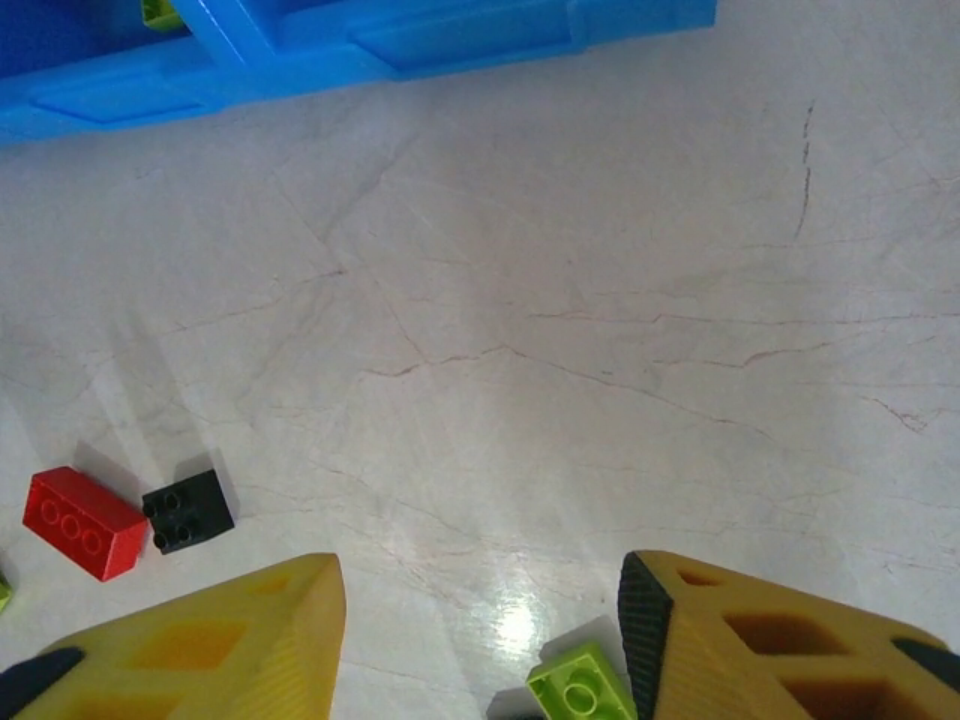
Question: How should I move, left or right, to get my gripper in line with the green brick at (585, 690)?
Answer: right

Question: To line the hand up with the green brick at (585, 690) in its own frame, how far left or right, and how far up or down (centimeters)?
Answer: right: 4.3, down: 14.9

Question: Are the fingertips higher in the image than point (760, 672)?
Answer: yes

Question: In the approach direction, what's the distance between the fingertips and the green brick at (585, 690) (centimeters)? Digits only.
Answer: 8.5

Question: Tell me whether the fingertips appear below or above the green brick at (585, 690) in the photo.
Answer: above

